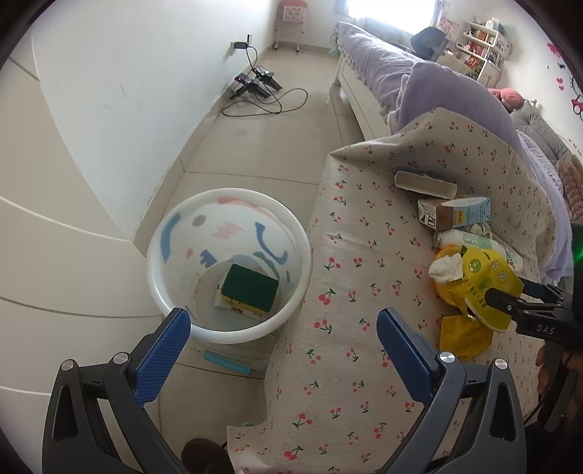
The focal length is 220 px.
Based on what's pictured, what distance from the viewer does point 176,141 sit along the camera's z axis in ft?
2.019

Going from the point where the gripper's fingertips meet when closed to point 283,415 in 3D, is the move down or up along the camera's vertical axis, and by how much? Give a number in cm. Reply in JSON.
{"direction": "down", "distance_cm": 11.6}

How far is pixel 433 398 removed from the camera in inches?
1.78

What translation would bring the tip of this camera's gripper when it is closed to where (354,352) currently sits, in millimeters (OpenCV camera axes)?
(67, 67, 61)

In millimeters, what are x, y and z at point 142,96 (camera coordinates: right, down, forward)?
(-346, -362, 370)

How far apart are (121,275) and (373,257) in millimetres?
390

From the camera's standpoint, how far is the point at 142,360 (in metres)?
0.060

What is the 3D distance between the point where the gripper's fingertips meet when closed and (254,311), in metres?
0.253

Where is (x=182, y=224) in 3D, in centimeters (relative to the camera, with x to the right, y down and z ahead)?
(-13.6, -2.9, 27.5)

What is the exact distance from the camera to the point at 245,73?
1.049 m

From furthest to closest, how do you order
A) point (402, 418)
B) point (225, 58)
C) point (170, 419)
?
point (225, 58) → point (170, 419) → point (402, 418)

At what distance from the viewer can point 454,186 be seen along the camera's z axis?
0.783 feet

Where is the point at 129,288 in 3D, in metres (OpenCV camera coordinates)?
(-0.284, 0.079, 0.334)

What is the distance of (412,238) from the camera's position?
0.268 m

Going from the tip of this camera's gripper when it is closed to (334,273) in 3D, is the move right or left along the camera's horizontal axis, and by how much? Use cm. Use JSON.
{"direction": "right", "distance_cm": 5.2}

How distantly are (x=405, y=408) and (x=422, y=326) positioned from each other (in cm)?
9.7

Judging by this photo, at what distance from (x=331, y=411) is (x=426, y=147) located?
1.142 ft

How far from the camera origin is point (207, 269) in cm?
41.0

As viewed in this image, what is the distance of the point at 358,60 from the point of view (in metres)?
0.712

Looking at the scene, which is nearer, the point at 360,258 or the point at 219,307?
the point at 360,258

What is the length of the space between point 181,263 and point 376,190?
1.008ft

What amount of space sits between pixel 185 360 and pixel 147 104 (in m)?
0.635

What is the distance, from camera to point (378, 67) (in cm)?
53.5

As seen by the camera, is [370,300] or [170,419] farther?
[170,419]

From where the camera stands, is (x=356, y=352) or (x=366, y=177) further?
(x=366, y=177)

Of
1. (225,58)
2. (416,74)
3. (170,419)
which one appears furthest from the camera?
(225,58)

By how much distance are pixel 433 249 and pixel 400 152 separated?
5.89 inches
